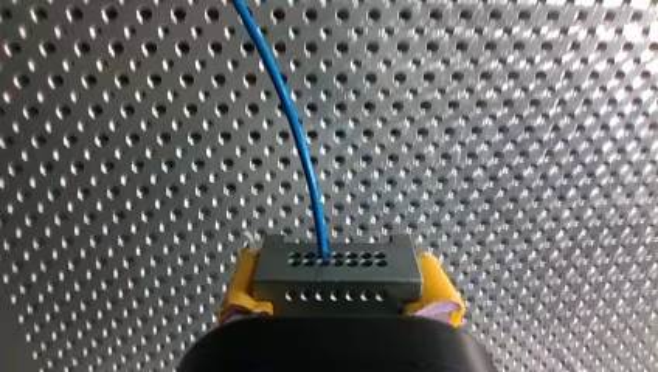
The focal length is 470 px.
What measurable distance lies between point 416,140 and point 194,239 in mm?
183

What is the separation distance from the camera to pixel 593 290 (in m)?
0.431

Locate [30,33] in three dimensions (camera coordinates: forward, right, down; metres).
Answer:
(0.281, -0.181, -0.100)

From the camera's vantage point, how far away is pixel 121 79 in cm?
30.2

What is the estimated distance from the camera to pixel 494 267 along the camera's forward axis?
0.402m

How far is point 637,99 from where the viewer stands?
34.7 centimetres

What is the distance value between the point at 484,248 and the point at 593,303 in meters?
0.134

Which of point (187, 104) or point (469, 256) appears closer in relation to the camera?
point (187, 104)

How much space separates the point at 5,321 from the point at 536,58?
449mm

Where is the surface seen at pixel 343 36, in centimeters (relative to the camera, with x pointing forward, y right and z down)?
(30.1, 0.8, -10.5)

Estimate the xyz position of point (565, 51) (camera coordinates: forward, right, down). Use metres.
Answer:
(0.322, 0.161, -0.101)

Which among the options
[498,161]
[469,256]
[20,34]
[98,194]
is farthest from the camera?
[469,256]

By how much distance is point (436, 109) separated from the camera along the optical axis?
13.00 inches

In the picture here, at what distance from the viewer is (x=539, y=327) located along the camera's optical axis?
443 mm

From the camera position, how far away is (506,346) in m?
0.449

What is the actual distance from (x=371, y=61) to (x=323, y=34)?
0.118ft

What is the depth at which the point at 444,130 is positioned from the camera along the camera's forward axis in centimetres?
34.3

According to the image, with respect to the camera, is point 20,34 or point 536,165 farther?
point 536,165

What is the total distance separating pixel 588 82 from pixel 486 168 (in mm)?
91

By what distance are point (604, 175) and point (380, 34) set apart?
21.5 cm

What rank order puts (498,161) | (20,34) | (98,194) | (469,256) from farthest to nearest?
(469,256)
(498,161)
(98,194)
(20,34)

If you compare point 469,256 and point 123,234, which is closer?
point 123,234

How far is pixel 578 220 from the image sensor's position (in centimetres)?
39.2
